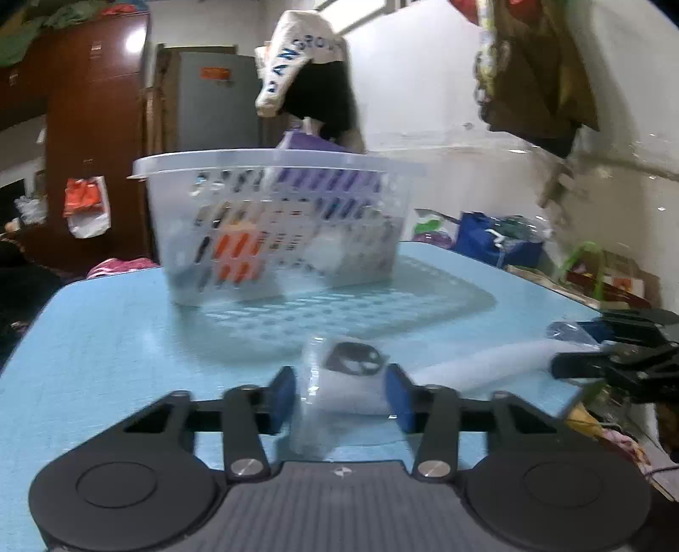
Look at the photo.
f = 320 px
* **the translucent perforated plastic basket at pixel (276, 229) depth estimate:** 10.3 inches.
* **camera-to-purple box at pixel (311, 142) distance:** 12.2 inches.
* **point (523, 122) depth value:** 21.0 inches.
* **dist the light blue tabletop at pixel (106, 353) to the translucent perforated plastic basket at pixel (276, 229):** 6.7 inches.
* **sensor-to-light blue tabletop at pixel (106, 353) distance:** 7.0 inches.
* **depth reading for point (121, 103):** 60.4 inches.
* **measured distance the purple box at pixel (311, 142) to point (523, 122):** 21.3 inches.
* **measured distance point (309, 81) to point (378, 113):** 13.8 inches.
